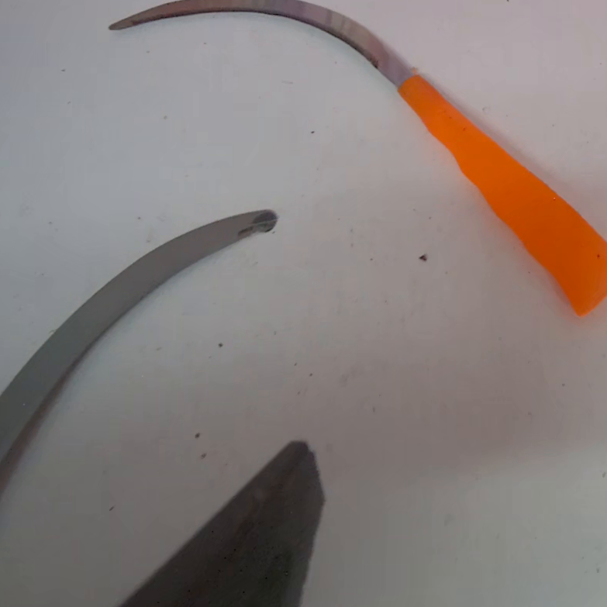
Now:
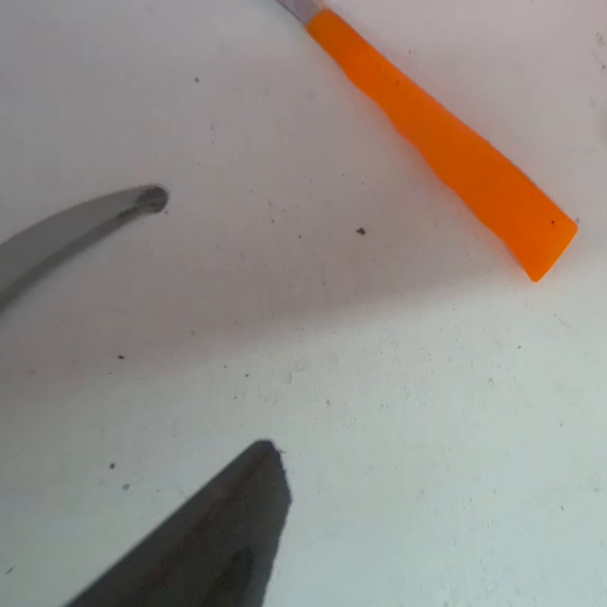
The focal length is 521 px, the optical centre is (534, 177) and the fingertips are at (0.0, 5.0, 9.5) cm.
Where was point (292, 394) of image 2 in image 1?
[345, 396]
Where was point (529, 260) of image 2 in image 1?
[575, 294]
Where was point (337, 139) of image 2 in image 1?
[413, 179]
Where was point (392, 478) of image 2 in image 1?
[424, 496]
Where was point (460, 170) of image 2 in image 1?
[512, 204]
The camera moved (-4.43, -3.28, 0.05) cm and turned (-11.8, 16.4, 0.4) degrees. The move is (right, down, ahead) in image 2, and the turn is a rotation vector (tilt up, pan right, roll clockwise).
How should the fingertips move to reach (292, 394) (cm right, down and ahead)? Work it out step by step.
Match in image 1: (345, 396)
Lens distortion: small
With the camera's turn undone = (345, 396) rotated by (11.8, -16.4, -0.4) degrees = (173, 303)
Parallax in x = 173 - 292 = -119 px
Pixels from centre = 173 - 534 = -361 px
Depth = (focal length · move right - pixels from centre · move ahead) / parallax = (521 · (-4.43) - (-361) · 0.05) / (-119) = (-2308.03 - (-18.05)) / (-119) = -2289.98 / (-119) = 19.2 cm
Right of the camera ≈ -8.9 cm
Down from the camera ≈ 7.5 cm
From the fingertips = (right, down, depth) - fingertips = (-8.9, 7.5, 19.2) - (0.0, 5.0, 9.5) = (-8.9, 2.5, 9.7) cm
Between the fingers? no
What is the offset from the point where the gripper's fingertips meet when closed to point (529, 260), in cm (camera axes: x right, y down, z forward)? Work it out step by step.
Match in image 1: (575, 294)
Lens distortion: small
With the camera's turn undone = (575, 294) rotated by (11.8, -16.4, -0.4) degrees = (425, 185)
Parallax in x = 425 - 529 = -104 px
Pixels from centre = 425 - 534 = -109 px
Depth = (focal length · move right - pixels from centre · move ahead) / parallax = (521 · (-4.43) - (-109) · 0.05) / (-104) = (-2308.03 - (-5.45)) / (-104) = -2302.58 / (-104) = 22.1 cm
Right of the camera ≈ -0.2 cm
Down from the camera ≈ 3.3 cm
From the fingertips = (right, down, depth) - fingertips = (-0.2, 3.3, 22.1) - (0.0, 5.0, 9.5) = (-0.2, -1.7, 12.6) cm
Between the fingers? no
